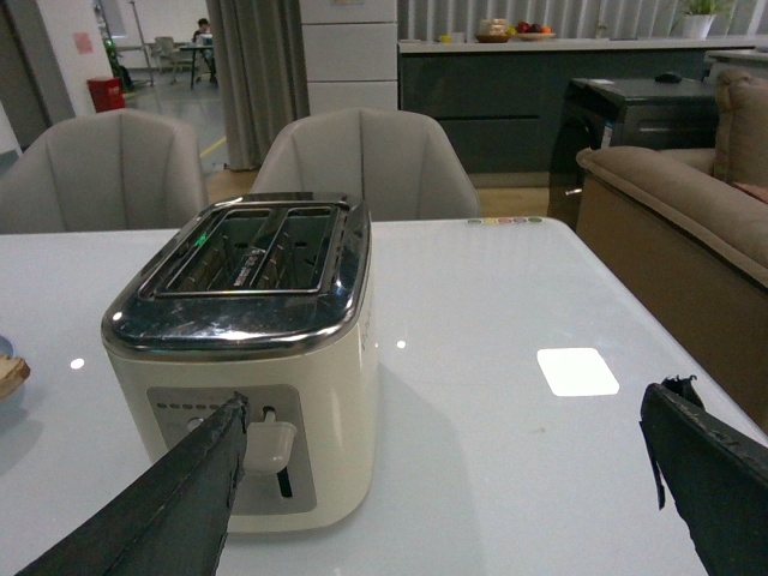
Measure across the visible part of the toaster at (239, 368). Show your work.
True span ~ 26.9 cm
Edges: (231, 200), (248, 532)
Span in the image = sqrt((248 - 231)**2 + (532 - 200)**2) = 332 px
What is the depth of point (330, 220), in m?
0.397
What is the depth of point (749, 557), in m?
0.073
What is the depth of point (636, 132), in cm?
174.7
